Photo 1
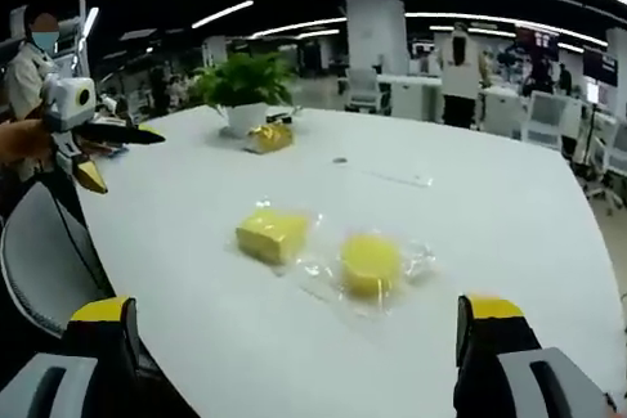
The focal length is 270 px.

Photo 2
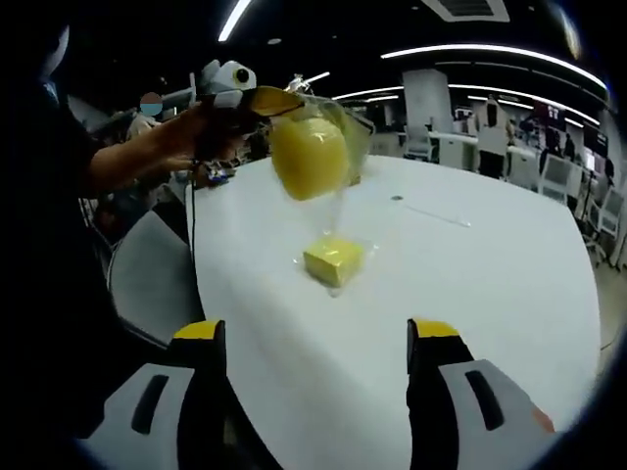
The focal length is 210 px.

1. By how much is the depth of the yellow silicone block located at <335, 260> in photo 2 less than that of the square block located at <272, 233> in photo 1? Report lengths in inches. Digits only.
2.0
